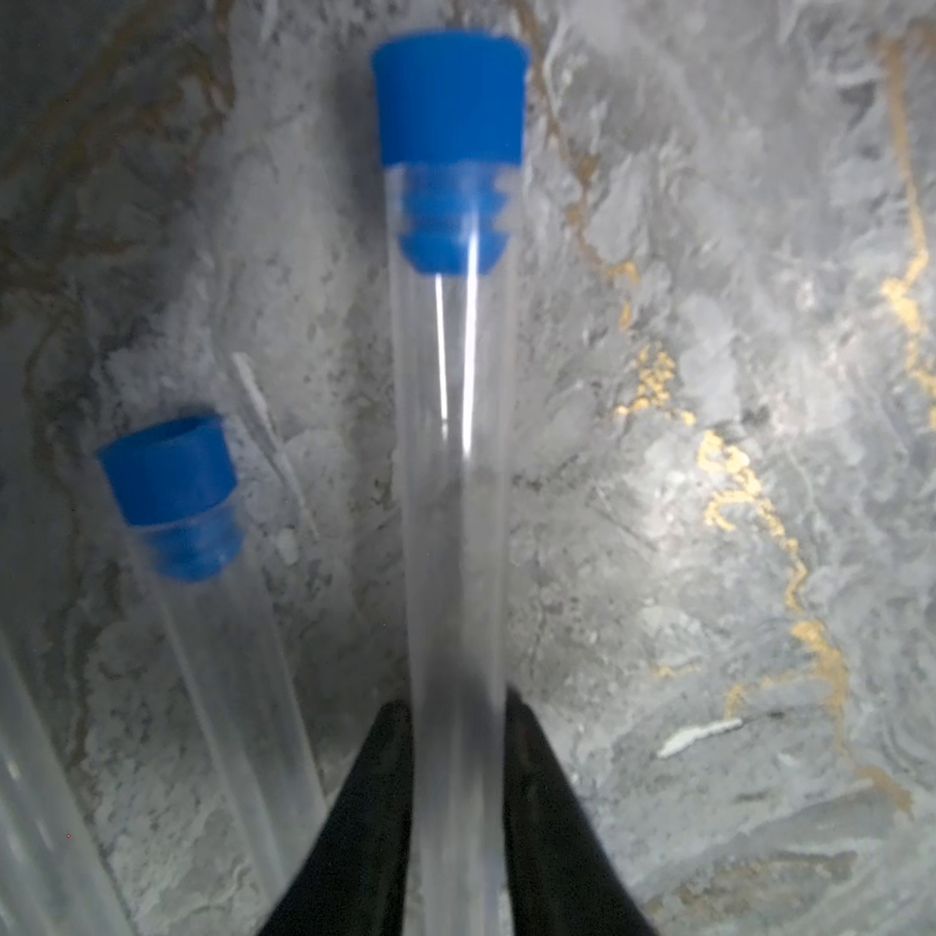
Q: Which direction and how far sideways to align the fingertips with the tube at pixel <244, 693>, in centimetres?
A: left by 4.0 centimetres
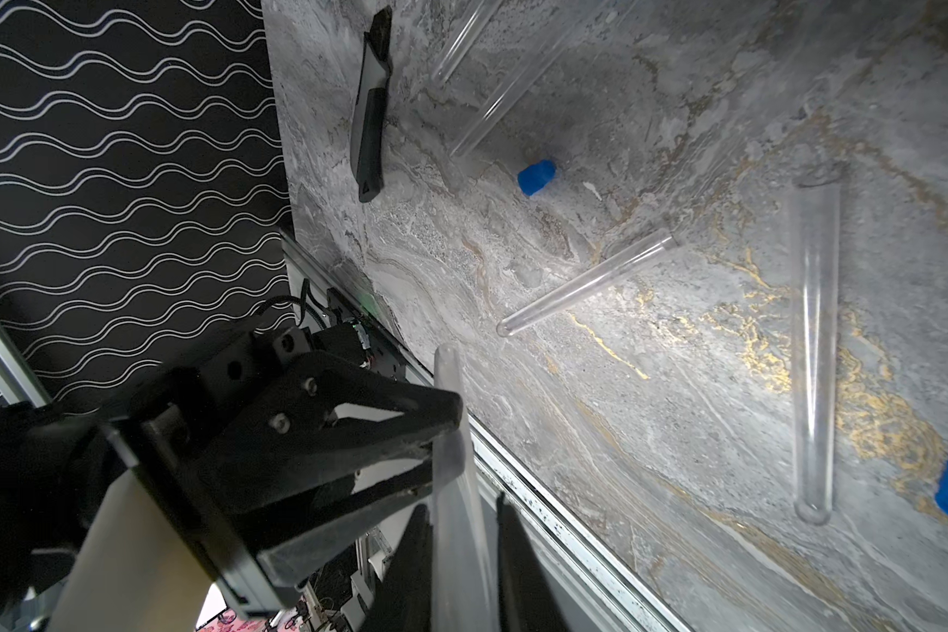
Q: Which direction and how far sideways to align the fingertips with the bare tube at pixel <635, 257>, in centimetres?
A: right by 9.2 centimetres
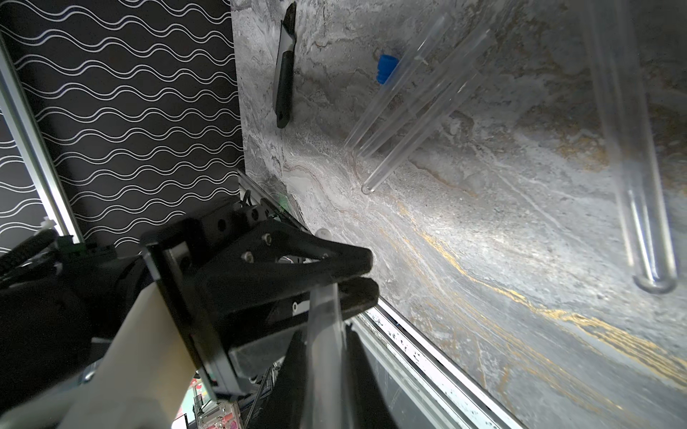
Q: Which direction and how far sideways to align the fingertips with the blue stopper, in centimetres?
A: right by 4.8 centimetres
